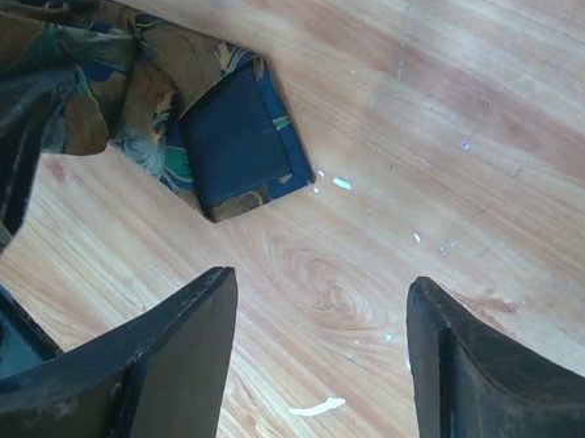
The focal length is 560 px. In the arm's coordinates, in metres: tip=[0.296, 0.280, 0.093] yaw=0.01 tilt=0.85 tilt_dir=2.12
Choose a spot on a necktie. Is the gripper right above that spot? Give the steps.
Necktie: pixel (171, 101)
Spot straight below the gripper: (430, 231)
Offset right in the image ≈ -0.124 m
Offset up in the image ≈ 0.051 m
Image right, in the arm's axes = (cos(yaw), sin(yaw)) = (cos(0.01), sin(0.01)) = (1.000, 0.010)
Image up, in the arm's axes = (-sin(yaw), cos(yaw)) = (-0.010, 1.000)
Move = offset right × image right + offset up × image up = -0.124 × (1.000, 0.010) + 0.051 × (-0.010, 1.000) = (-0.125, 0.050) m
Goal = tip + move = (0.296, 0.280) + (-0.125, 0.050) = (0.171, 0.330) m
Distance to move = √((-0.125)² + 0.050²) = 0.135 m
Lined up (within 0.02 m)? 0.135 ≥ 0.02, so no
